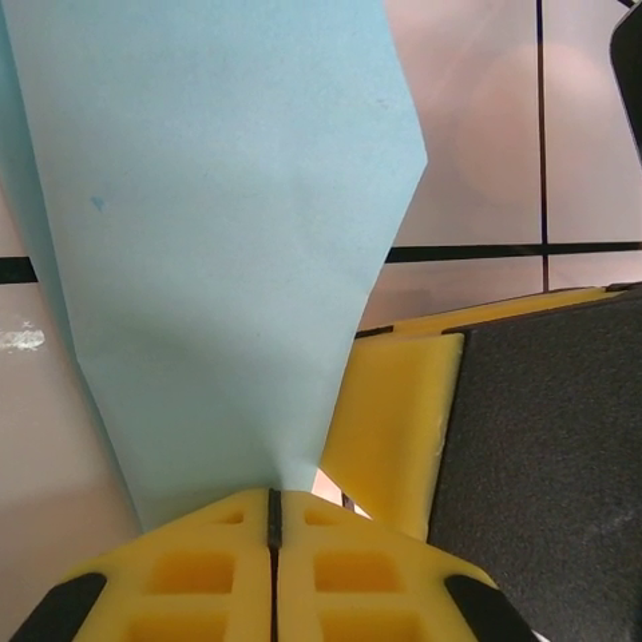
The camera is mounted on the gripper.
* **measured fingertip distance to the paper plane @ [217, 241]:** 49 millimeters
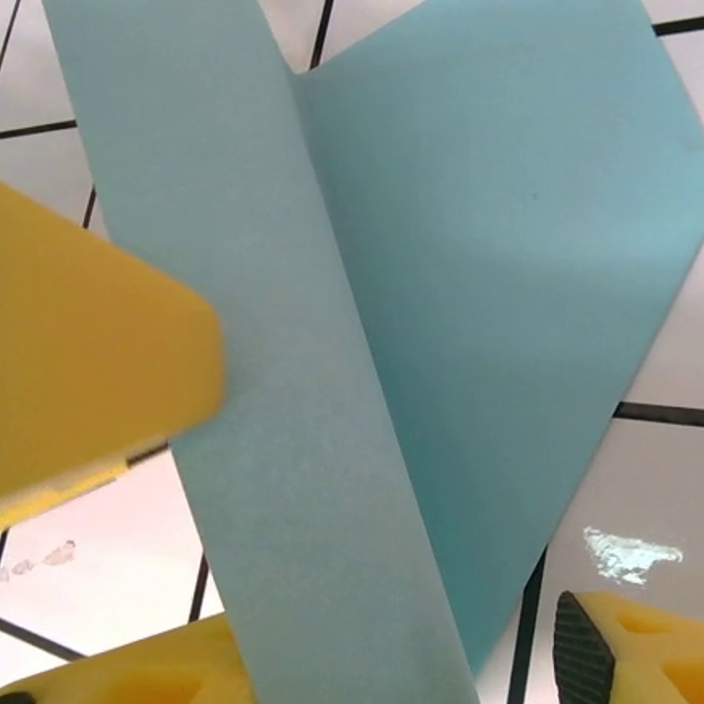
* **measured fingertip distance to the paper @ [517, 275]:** 99 millimeters
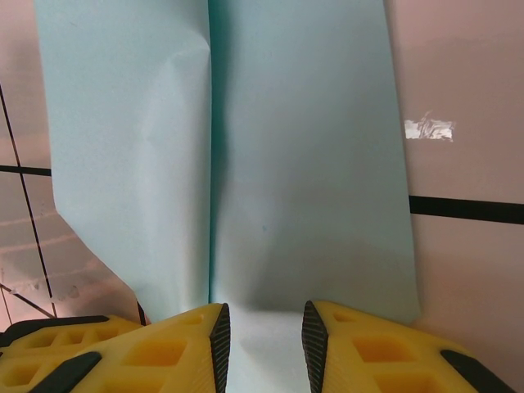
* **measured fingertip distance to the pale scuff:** 65 millimeters
